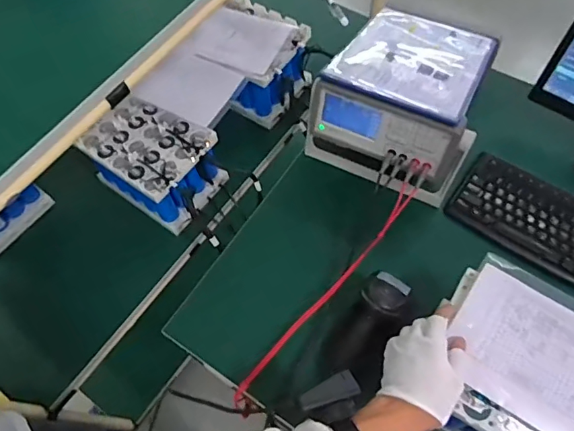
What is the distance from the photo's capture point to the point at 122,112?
0.934m

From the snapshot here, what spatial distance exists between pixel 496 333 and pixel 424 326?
0.296 feet

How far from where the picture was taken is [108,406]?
124.9cm

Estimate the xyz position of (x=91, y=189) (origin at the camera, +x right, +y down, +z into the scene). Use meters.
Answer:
(-0.453, -0.060, 1.072)

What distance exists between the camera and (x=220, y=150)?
1.080m

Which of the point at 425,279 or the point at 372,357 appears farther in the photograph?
the point at 425,279

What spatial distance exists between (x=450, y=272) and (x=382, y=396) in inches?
13.44

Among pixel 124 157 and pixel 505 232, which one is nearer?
pixel 505 232

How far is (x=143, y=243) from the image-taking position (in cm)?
115.3

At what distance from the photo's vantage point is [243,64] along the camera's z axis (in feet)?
3.184

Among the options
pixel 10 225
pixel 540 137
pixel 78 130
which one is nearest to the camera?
pixel 78 130

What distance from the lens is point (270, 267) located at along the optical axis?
2.649 feet

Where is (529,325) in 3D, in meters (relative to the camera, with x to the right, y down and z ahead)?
(0.293, 0.133, 0.564)

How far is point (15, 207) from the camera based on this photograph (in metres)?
0.971

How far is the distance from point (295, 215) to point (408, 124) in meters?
0.245

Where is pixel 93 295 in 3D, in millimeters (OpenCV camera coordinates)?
(-454, 187, 1085)

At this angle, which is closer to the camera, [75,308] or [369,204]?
[369,204]

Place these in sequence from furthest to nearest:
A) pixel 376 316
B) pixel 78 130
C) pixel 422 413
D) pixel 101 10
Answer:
1. pixel 101 10
2. pixel 376 316
3. pixel 78 130
4. pixel 422 413

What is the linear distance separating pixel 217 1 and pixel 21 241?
68.3 centimetres

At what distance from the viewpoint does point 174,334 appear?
0.743m

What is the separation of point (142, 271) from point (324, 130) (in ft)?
2.068

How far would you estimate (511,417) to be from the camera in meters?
0.528

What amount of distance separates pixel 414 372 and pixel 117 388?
97.6 cm
